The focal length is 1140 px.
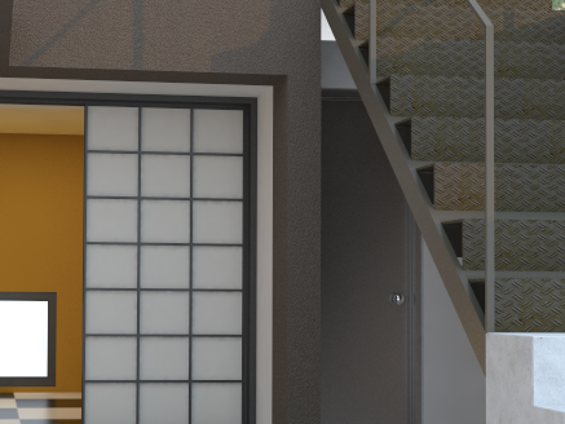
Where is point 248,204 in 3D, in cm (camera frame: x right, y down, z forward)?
(-20, -4, 656)

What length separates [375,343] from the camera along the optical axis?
20.9 ft

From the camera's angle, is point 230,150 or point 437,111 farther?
point 230,150

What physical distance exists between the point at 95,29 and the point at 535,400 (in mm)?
3060

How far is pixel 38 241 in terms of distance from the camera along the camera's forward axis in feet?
29.3

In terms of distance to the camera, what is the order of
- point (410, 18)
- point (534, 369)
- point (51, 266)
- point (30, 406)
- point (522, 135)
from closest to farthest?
point (534, 369), point (522, 135), point (410, 18), point (30, 406), point (51, 266)

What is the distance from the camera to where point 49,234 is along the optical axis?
896cm

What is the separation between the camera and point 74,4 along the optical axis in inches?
223

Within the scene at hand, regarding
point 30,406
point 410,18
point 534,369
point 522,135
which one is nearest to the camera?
point 534,369

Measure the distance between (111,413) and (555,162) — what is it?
2842 mm

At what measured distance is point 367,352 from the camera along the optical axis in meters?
6.35

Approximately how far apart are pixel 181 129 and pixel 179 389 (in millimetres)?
1485

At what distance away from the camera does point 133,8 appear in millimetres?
5732

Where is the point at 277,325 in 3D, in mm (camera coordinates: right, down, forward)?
(-30, 593, 6010)

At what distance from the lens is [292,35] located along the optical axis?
234 inches

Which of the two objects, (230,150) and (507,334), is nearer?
(507,334)

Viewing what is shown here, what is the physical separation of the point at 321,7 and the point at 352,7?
1.40 ft

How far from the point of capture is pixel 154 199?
6.48m

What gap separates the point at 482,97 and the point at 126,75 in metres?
1.83

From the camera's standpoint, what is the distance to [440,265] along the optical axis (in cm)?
437

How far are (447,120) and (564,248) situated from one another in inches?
30.6

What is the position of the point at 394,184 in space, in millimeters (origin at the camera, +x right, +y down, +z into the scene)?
(612, -151, 6457)

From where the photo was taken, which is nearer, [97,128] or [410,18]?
[410,18]
